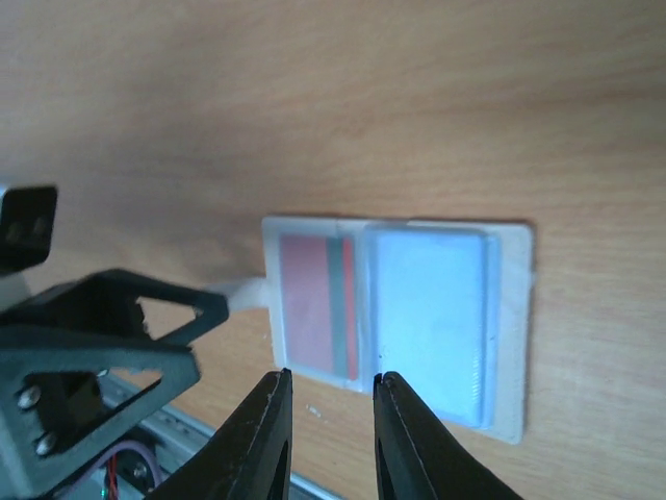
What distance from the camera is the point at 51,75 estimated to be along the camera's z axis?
0.402 m

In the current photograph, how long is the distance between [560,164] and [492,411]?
117 millimetres

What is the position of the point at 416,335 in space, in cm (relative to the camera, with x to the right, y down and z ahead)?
(4.5, 4.6, 21.1)

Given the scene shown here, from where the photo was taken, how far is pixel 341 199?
23.0 cm

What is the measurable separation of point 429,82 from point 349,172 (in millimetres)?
61

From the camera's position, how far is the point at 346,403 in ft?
0.839

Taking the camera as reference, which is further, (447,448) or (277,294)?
(277,294)

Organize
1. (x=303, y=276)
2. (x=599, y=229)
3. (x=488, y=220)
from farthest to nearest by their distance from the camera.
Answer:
(x=303, y=276), (x=488, y=220), (x=599, y=229)

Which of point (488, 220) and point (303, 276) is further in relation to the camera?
point (303, 276)

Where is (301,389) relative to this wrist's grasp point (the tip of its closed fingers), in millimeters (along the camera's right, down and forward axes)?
(-20, 62, 181)

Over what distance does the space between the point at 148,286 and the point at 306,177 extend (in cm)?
11.6

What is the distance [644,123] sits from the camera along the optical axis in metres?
0.147

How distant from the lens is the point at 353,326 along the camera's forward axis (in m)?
0.235

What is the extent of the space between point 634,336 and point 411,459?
0.146m

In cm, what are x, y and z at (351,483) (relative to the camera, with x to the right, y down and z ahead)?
(1.4, 15.5, 26.6)

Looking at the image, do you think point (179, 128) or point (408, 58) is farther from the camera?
point (179, 128)

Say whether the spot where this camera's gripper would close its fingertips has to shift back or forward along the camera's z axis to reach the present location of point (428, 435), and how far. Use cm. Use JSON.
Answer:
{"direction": "back", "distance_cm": 3.1}

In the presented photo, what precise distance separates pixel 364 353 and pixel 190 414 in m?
0.214

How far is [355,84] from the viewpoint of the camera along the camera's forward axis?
212 millimetres

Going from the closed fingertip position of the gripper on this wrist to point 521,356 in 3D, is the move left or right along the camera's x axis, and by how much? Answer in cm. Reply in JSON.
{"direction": "right", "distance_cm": 8.5}

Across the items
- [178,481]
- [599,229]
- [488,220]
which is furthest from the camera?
[488,220]

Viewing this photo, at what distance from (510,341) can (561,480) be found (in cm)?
7.1

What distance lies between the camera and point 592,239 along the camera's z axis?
163 mm

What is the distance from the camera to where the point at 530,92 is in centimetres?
16.7

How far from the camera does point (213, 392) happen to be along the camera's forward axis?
0.338m

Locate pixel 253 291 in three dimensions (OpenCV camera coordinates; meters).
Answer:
(-0.053, 0.031, 0.285)

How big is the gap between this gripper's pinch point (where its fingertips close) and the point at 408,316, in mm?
124
